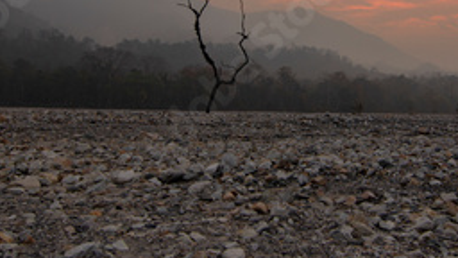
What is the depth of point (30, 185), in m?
6.07
